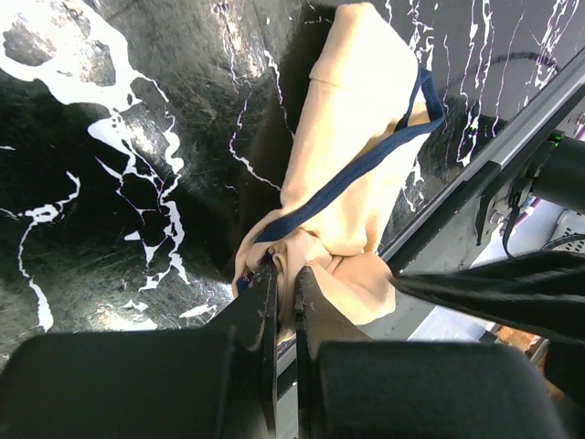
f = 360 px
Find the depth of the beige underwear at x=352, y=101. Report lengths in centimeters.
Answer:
13.1 centimeters.
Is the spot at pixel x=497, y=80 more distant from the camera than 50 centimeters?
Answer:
Nope.
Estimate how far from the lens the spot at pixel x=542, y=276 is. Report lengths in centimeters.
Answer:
14.3 centimeters.
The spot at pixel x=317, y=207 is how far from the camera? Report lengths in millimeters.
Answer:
139 millimeters.
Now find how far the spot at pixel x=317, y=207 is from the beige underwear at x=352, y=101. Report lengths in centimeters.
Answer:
4.1 centimeters.
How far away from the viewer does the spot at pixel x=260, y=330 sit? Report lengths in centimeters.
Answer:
7.9 centimeters.
